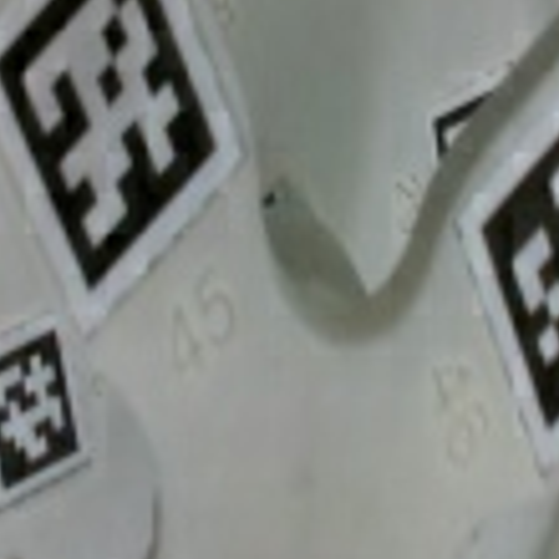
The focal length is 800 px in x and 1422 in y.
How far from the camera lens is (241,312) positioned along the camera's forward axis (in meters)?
0.107

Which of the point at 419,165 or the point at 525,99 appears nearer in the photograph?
the point at 525,99

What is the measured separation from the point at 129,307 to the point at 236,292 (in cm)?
1.4

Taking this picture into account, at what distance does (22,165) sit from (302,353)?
38mm

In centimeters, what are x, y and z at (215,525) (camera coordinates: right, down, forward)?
(-0.9, 1.9, 11.0)

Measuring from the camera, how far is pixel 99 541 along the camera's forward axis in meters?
0.224

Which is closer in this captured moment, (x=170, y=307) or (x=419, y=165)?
(x=170, y=307)

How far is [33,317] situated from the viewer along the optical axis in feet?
0.706

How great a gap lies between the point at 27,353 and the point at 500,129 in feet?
0.481

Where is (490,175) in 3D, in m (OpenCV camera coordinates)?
(0.028, -0.008, 0.107)

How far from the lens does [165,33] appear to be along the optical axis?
4.00 inches

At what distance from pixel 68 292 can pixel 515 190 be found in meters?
0.060

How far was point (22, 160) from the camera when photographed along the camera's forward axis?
10.2cm

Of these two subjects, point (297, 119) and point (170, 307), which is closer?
point (170, 307)

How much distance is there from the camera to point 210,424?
108mm

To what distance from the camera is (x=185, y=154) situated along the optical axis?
0.104 meters

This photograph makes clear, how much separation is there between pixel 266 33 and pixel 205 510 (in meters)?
0.116

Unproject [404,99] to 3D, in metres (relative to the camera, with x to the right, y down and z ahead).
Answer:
(0.034, -0.028, 0.217)

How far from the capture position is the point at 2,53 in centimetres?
10.0

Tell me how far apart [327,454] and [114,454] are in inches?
4.85

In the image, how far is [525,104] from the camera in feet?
0.351
